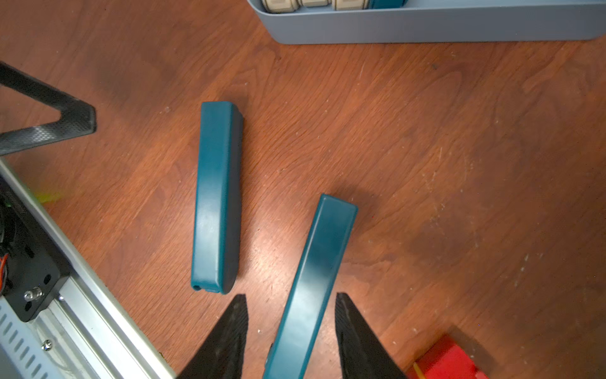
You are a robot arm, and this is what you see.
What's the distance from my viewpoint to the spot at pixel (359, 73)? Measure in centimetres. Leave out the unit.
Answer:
18.1
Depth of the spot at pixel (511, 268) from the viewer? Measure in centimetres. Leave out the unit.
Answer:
16.1
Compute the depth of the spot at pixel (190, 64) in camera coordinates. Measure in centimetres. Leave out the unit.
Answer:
20.7
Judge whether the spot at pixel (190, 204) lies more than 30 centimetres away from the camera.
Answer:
no
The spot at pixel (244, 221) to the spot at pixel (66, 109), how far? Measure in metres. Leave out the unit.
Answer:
0.135
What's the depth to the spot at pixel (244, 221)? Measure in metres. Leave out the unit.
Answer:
0.193
